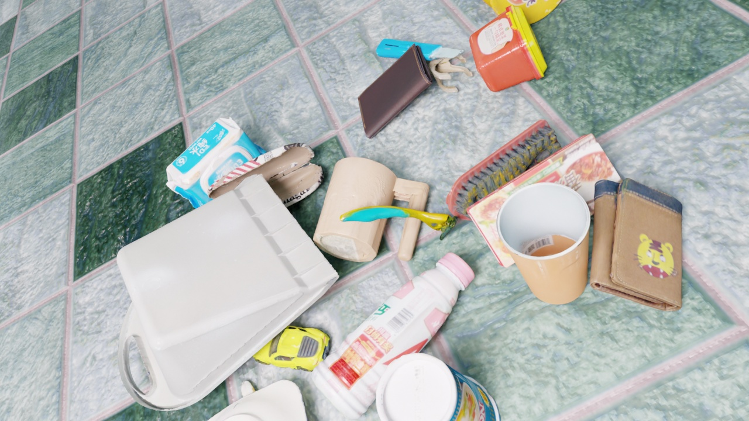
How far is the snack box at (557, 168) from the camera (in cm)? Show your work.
Edges: (485, 241), (611, 161)
True size across the view ≈ 15.9 cm
Size in pixels = √((611 - 485)² + (241 - 161)²) = 149 px
Focal length ≈ 540 px
Distance = focal length × true size / size in pixels = 540 × 15.9 / 149 = 57.6 cm
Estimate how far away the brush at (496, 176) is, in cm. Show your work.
Edges: (448, 209), (552, 129)
True size across the view ≈ 15.2 cm
Size in pixels = √((552 - 448)² + (209 - 129)²) = 131 px
Distance = focal length × true size / size in pixels = 540 × 15.2 / 131 = 62.7 cm
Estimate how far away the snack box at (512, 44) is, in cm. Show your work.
Edges: (508, 6), (540, 78)
True size across the view ≈ 10.5 cm
Size in pixels = √((540 - 508)² + (78 - 6)²) = 79 px
Distance = focal length × true size / size in pixels = 540 × 10.5 / 79 = 71.8 cm
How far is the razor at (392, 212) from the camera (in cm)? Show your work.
Edges: (348, 211), (450, 229)
True size across the view ≈ 11.8 cm
Size in pixels = √((450 - 348)² + (229 - 211)²) = 104 px
Distance = focal length × true size / size in pixels = 540 × 11.8 / 104 = 61.3 cm
